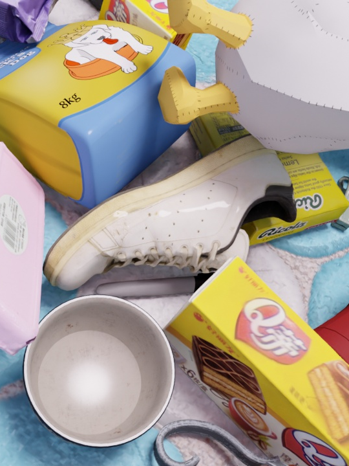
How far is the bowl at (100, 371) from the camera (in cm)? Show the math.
Endpoints: (99, 295), (99, 447)
True size: about 12.0 cm
Size in pixels = 447 - 295 = 152 px
Focal length: about 590 px
Distance from the camera = focal length * true size / size in pixels = 590 * 12.0 / 152 = 46.6 cm
